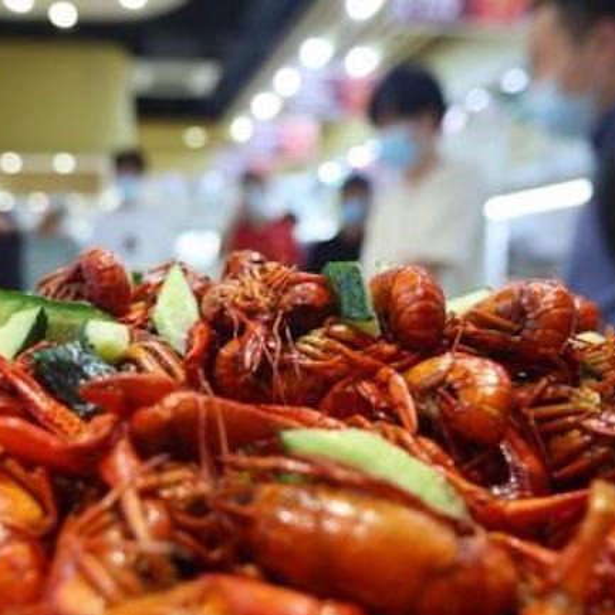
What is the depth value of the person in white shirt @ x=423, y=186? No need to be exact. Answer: Maybe 343 centimeters.
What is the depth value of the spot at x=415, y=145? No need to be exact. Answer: Maybe 337 centimeters.
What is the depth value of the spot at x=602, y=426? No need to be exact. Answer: Maybe 156 centimeters.
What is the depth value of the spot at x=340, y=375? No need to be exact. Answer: Maybe 163 centimeters.
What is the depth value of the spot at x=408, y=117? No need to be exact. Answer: Maybe 333 centimeters.
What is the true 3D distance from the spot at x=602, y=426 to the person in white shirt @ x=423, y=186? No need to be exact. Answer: Looks like 199 centimeters.
